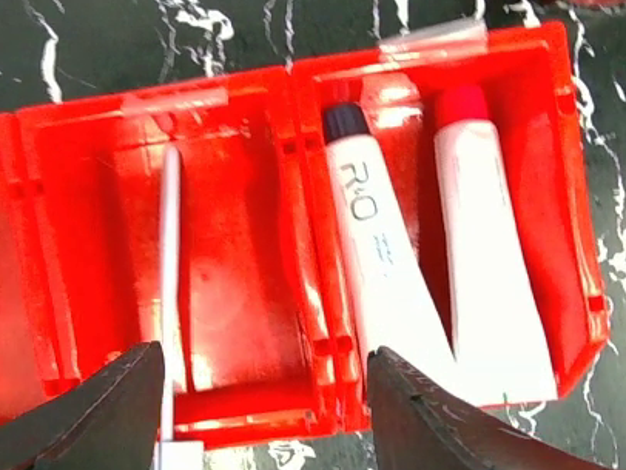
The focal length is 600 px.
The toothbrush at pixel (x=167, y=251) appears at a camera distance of 310 mm.
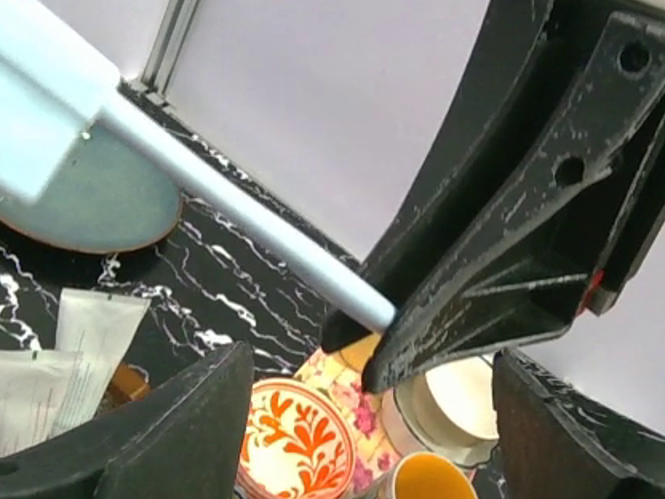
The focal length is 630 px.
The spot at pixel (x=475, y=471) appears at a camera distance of 666 mm.
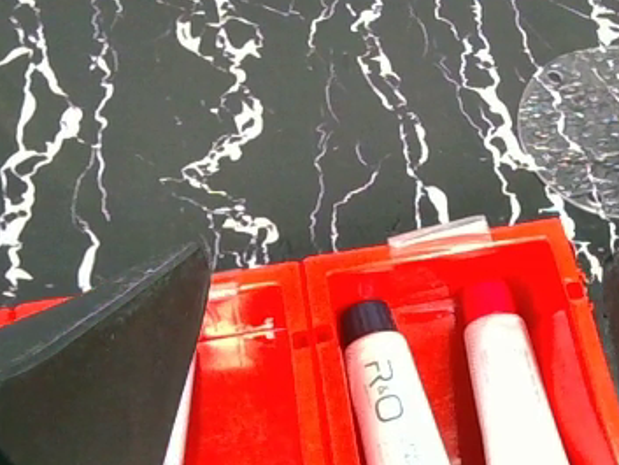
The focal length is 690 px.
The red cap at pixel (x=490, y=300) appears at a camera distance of 335 mm.
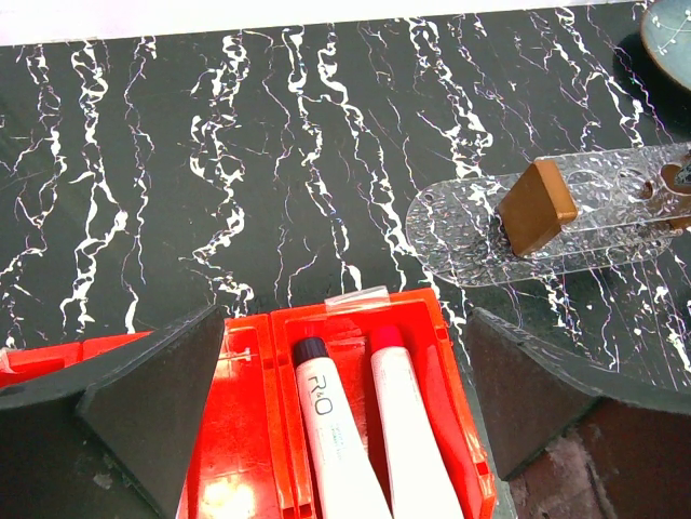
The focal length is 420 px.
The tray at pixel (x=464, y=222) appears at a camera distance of 425 mm.
